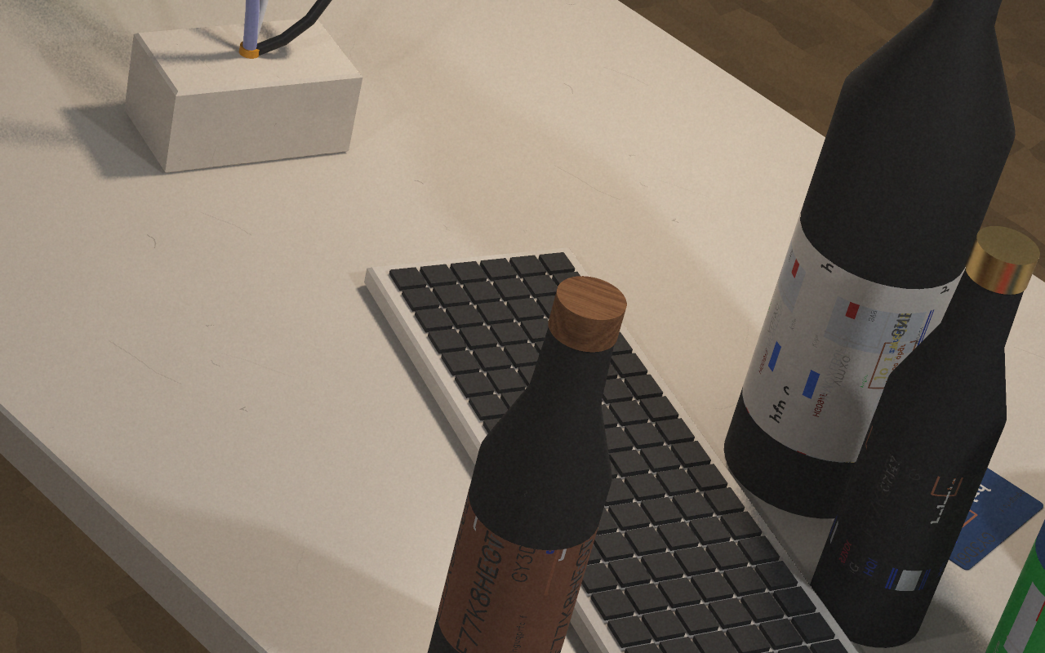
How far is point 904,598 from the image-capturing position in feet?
3.943

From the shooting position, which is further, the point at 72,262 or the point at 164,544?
the point at 72,262

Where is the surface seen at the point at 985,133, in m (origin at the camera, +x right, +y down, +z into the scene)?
(0.222, -0.093, 1.162)

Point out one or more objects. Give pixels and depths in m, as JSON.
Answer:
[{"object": "keyboard", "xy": [667, 477], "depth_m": 1.268}]

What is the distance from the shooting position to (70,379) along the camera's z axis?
1.258 meters

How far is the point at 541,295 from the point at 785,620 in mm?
271

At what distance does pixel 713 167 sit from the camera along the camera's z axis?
1.555 meters

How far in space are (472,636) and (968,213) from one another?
0.324 metres

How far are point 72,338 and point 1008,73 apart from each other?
241.5cm

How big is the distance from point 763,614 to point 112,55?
582mm

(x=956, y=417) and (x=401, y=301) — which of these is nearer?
(x=956, y=417)

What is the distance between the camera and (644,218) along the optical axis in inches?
58.71

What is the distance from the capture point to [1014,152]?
330.1cm

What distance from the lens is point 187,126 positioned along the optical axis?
1.408 meters

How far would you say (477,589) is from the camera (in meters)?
1.076

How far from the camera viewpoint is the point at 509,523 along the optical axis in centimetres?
104.8

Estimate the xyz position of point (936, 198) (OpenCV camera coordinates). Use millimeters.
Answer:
(200, -62, 1170)

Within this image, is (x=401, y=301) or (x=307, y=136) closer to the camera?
(x=401, y=301)
